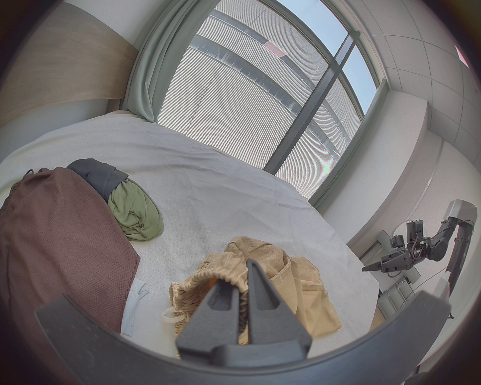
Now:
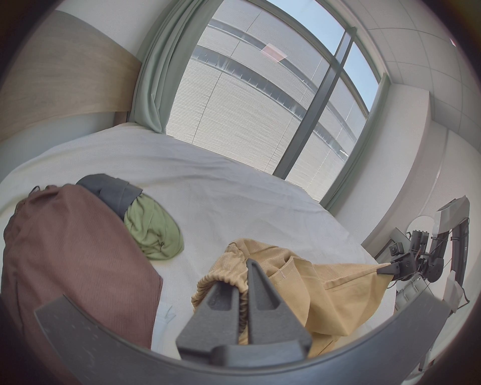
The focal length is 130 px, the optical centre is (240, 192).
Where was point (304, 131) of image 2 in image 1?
[297, 128]
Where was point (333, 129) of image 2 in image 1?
[327, 129]
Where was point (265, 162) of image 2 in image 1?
[256, 156]
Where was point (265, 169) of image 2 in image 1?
[256, 163]
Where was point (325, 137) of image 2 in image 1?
[320, 137]
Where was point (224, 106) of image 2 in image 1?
[218, 98]
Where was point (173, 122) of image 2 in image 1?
[167, 112]
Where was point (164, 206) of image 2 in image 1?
[148, 192]
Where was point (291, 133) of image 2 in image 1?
[284, 129]
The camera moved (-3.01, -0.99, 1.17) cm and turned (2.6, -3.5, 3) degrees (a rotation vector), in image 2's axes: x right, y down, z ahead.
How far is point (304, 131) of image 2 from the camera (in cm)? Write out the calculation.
Same point in image 1: (297, 128)
Lens distortion: too large to triangulate
Estimated depth ≈ 127.0 cm
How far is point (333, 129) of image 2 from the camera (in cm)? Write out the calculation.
Same point in image 1: (327, 129)
Lens distortion: too large to triangulate
Estimated depth ≈ 133.1 cm
